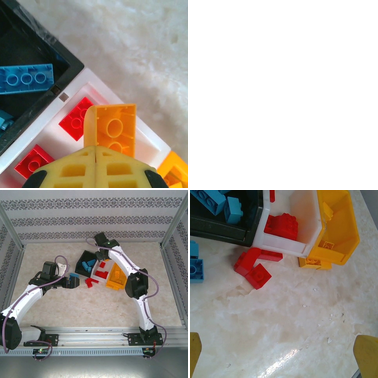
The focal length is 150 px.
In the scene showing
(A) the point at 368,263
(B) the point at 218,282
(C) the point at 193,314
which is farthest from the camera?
(A) the point at 368,263

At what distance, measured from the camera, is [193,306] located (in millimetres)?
216

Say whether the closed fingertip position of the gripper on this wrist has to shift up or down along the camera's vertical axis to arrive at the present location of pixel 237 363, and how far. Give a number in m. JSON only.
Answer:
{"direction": "down", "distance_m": 0.087}

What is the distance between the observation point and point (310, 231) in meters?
0.306

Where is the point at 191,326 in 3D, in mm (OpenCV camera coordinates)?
(-130, 61, 209)

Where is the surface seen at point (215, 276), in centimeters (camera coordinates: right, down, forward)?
(-11.1, -1.2, 24.3)

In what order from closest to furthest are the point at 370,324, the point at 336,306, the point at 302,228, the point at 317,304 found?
the point at 302,228
the point at 317,304
the point at 336,306
the point at 370,324

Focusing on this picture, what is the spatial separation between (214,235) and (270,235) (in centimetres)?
9.1

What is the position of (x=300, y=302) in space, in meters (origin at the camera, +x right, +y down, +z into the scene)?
(0.034, 0.038, 0.324)

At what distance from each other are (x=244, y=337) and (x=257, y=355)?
0.037 m

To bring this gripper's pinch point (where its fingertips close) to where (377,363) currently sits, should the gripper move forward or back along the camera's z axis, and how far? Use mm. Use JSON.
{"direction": "back", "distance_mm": 17}

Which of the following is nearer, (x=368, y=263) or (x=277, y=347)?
(x=277, y=347)

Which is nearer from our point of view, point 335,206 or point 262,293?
point 262,293

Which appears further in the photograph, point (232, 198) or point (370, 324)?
point (370, 324)

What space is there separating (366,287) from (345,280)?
3.73 inches

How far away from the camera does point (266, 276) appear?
26.9 cm

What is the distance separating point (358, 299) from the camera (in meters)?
0.436

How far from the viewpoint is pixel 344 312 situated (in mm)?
392

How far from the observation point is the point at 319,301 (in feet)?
1.165

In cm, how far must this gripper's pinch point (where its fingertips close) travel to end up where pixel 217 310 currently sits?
17.1

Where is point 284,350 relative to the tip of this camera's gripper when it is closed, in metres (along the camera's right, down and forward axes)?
(0.005, 0.085, 0.185)

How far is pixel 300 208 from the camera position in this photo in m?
0.341

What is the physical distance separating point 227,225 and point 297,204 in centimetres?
19.2

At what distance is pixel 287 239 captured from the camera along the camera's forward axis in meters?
0.284

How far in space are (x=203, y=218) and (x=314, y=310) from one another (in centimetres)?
26.7

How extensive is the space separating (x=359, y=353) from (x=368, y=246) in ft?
1.760

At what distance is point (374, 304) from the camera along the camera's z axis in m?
0.474
